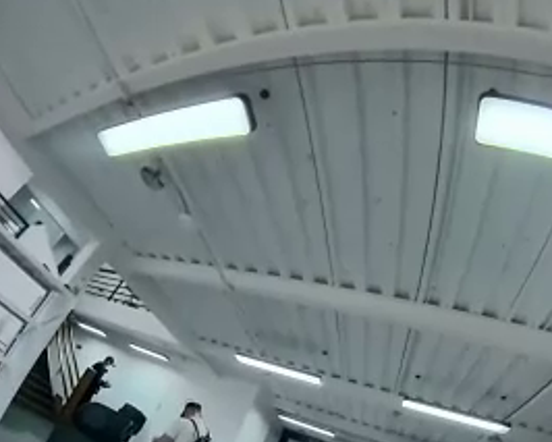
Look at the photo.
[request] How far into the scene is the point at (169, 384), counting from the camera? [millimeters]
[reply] 5422 millimeters.
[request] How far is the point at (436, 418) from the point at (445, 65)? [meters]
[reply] 4.424 meters.
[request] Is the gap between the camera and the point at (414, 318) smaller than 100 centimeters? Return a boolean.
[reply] False
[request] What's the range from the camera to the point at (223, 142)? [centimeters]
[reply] 226.4 centimeters.
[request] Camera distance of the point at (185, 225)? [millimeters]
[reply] 2544 millimeters.
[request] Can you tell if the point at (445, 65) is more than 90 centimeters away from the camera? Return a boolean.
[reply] True
